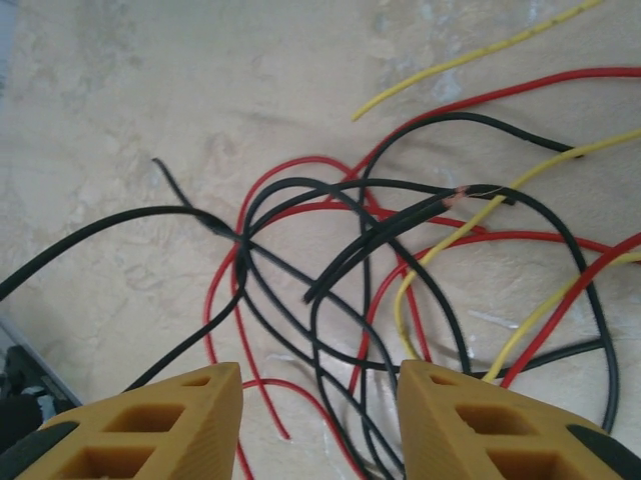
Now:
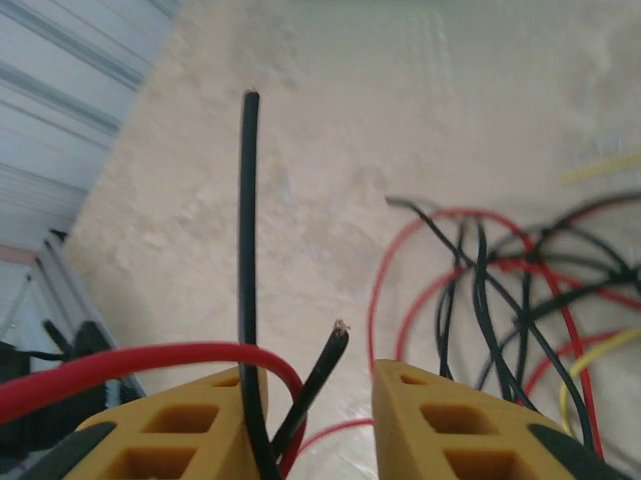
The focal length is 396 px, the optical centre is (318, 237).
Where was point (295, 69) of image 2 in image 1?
[137, 44]
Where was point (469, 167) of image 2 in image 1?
[298, 114]
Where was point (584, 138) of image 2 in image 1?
[387, 63]
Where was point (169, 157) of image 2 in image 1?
[47, 163]
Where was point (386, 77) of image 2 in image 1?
[215, 35]
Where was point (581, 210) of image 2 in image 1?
[393, 136]
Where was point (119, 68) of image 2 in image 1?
out of view
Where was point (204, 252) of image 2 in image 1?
[98, 253]
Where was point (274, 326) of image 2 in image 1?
[170, 310]
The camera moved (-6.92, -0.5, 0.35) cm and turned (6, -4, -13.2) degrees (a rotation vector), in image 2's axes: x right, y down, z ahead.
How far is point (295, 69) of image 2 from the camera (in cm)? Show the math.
In image 1: (137, 44)
Lens distortion: small
With the camera's turn undone = (137, 44) rotated by (-6, 4, 13.2) degrees = (217, 67)
Shift in x = 217 - 295 = -78 px
Pixels from centre = 217 - 318 = -101 px
Depth = (focal length × move right - pixels from centre × move ahead) / shift = (396 × (-6.92) - (-101) × 0.35) / (-78) = (-2740.32 - (-35.35)) / (-78) = -2704.97 / (-78) = 34.7 cm
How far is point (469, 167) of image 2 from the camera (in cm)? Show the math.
In image 1: (298, 114)
Lens distortion: small
With the camera's turn undone = (298, 114) rotated by (-6, 4, 13.2) degrees = (349, 160)
Shift in x = 349 - 469 = -120 px
Pixels from centre = 349 - 318 = 31 px
Depth = (focal length × move right - pixels from centre × move ahead) / shift = (396 × (-6.92) - 31 × 0.35) / (-120) = (-2740.32 - 10.85) / (-120) = -2751.17 / (-120) = 22.9 cm
